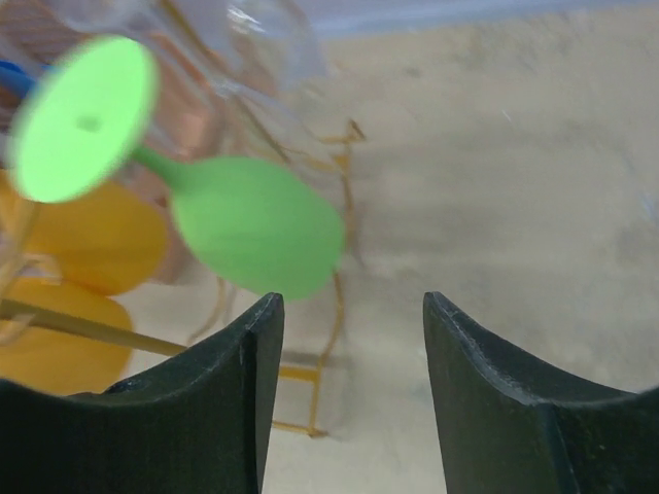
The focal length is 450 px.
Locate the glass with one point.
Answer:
(258, 226)

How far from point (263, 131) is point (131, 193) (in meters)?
0.11

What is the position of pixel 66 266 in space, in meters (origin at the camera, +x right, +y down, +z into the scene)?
(-0.173, 0.013, 0.304)

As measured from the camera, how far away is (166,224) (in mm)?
369

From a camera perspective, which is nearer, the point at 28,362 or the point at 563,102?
the point at 28,362

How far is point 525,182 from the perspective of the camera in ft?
1.51

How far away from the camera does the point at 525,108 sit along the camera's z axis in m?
0.49

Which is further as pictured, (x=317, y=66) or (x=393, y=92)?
(x=393, y=92)

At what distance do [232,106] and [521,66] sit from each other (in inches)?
14.81

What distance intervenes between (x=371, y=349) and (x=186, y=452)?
39.9 cm

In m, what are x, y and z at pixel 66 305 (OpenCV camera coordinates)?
(-0.171, 0.038, 0.300)

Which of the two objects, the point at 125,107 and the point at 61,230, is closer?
the point at 125,107

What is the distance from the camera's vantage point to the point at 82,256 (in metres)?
0.30

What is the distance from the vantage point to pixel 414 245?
477 mm

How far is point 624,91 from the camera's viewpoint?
458 millimetres

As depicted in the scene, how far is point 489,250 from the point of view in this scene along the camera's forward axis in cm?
44.8

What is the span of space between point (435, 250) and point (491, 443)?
404 millimetres

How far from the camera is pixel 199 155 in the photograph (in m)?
0.60
